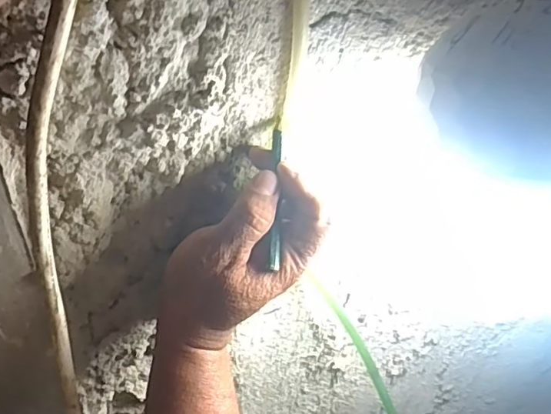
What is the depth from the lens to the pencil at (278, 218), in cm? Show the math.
Edge pixels: (278, 127), (274, 271)
Actual size across the line of sight ≈ 8.5 cm
Size in the image = sqrt((278 - 274)^2 + (271 - 127)^2) = 144 px
Focal length ≈ 530 px
Distance from the camera = focal length * actual size / size in the image = 530 * 8.5 / 144 = 31.3 cm
